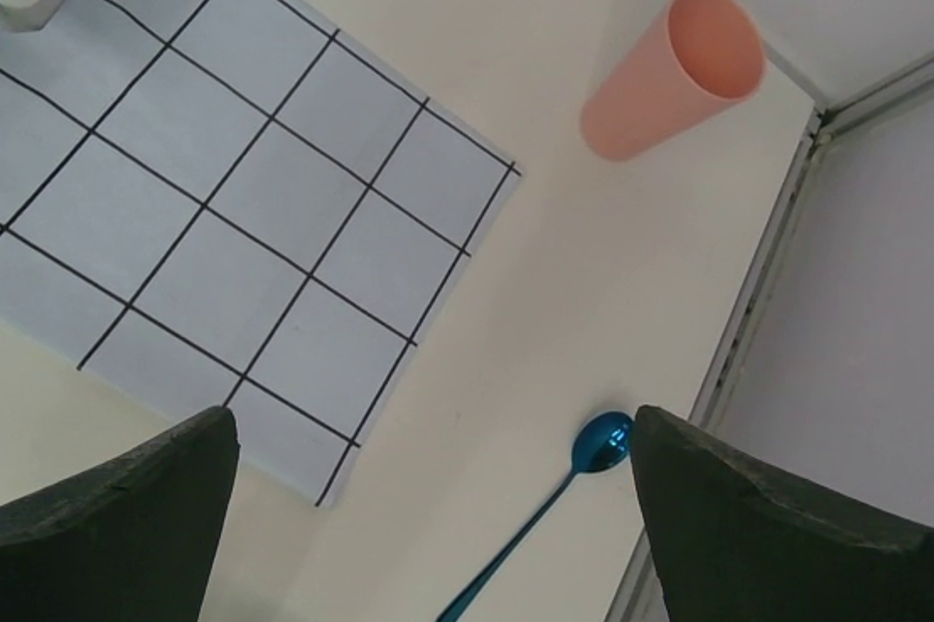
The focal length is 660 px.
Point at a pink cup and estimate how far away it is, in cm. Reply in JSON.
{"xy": [676, 86], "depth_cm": 44.7}
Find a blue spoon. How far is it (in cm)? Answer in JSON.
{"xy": [601, 445], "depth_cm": 48.7}
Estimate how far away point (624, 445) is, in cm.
48.7
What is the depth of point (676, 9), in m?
0.46
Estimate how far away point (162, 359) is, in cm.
41.2
